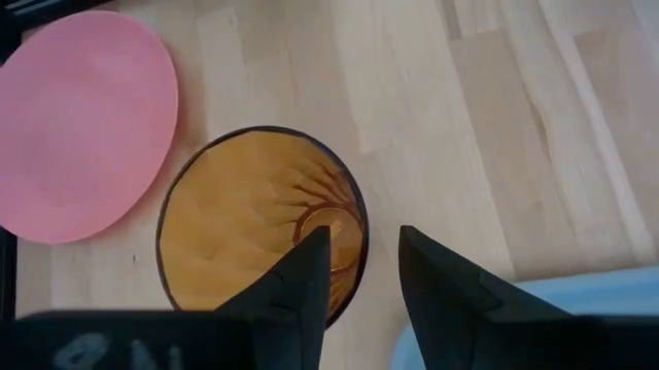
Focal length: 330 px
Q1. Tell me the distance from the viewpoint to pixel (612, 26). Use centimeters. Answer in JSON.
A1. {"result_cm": 26.2}

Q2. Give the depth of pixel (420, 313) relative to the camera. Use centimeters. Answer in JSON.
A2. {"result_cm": 8.4}

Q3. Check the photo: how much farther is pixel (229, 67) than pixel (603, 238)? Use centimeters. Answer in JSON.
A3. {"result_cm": 9.4}

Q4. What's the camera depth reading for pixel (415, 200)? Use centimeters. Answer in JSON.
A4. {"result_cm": 27.0}

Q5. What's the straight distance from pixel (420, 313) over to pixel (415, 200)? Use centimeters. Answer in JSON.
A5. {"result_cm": 19.4}

